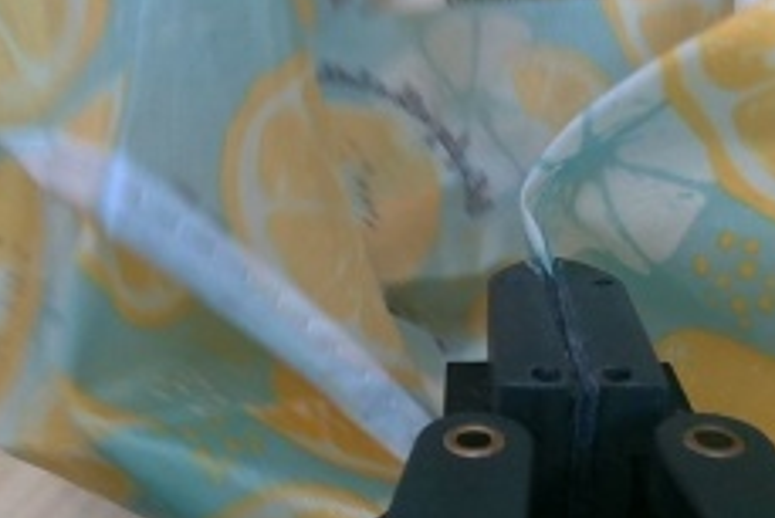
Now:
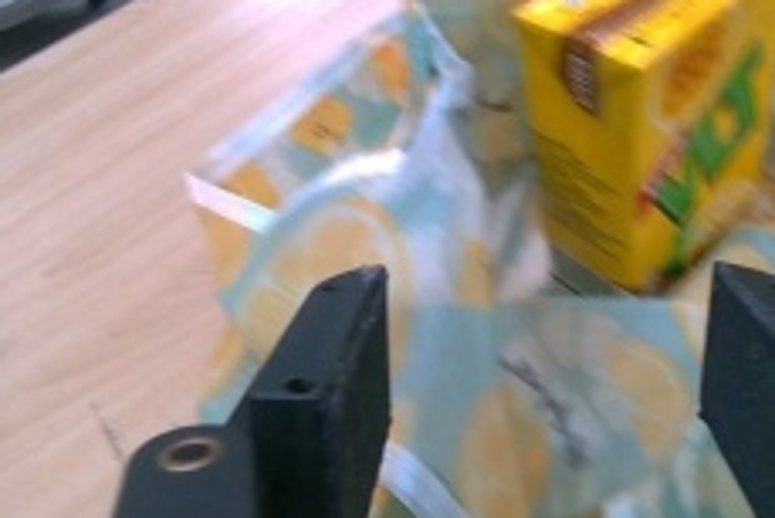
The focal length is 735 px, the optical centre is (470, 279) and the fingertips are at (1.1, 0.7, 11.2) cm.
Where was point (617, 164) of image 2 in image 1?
out of view
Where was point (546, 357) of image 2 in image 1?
[435, 78]
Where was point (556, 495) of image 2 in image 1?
[449, 248]
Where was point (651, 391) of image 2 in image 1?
[570, 111]
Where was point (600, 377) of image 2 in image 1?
[504, 98]
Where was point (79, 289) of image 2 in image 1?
out of view
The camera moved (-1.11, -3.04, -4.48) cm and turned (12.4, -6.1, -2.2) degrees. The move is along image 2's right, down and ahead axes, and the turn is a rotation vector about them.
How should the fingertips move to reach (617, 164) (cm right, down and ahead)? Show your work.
Match in image 1: out of view, so can't triangulate
Depth by eye ≈ 18.9 cm
Right of the camera = (x − centre x) × depth / focal length = (617 − 470) × 18.9 / 735 = 3.8 cm
Down from the camera = (y − centre y) × depth / focal length = (164 − 279) × 18.9 / 735 = -3.0 cm
From the fingertips = (right, down, depth) − fingertips = (3.8, -3.0, 18.9) − (1.1, 0.7, 11.2) = (2.7, -3.7, 7.7) cm
Would closing now pinch that exact spot? no
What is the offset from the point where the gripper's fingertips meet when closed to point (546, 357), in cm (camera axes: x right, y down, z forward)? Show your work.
Match in image 1: (435, 78)
Lens distortion: small
Corrected for the turn = (435, 78) rotated by (-12.4, 6.1, 2.2) degrees = (518, 242)
Disparity in y = 242 − 357 = -115 px
Pixels from centre = 242 − 279 = -37 px
Depth = (focal length × move down − pixels from centre × move ahead) / disparity = (735 × (-3.04) − (-37) × (-4.48)) / (-115) = (-2234.4 − 165.76) / (-115) = -2400.16 / (-115) = 20.9 cm
Right of the camera = (x − centre x) × depth / focal length = (546 − 470) × 20.9 / 735 = 2.2 cm
Down from the camera = (y − centre y) × depth / focal length = (357 − 279) × 20.9 / 735 = 2.2 cm
From the fingertips = (right, down, depth) − fingertips = (2.2, 2.2, 20.9) − (1.1, 0.7, 11.2) = (1.1, 1.5, 9.7) cm
Would closing now pinch that exact spot? no
